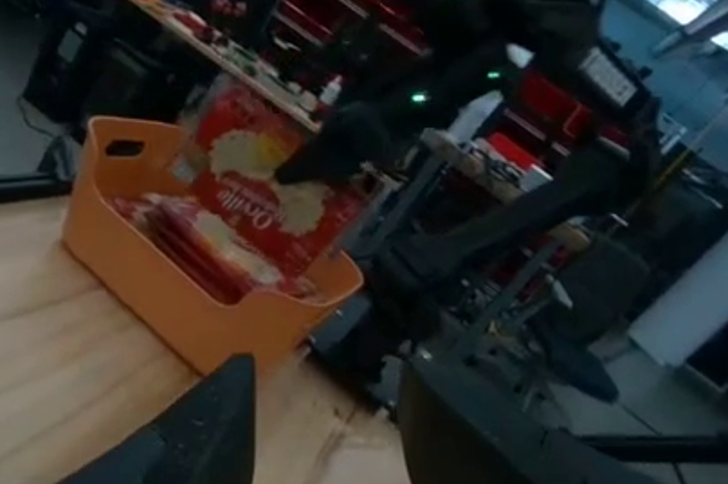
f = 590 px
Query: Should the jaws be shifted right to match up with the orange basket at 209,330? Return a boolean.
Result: False
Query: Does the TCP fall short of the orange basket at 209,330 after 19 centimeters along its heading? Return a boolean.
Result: True
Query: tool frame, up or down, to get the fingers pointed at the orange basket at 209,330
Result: Down
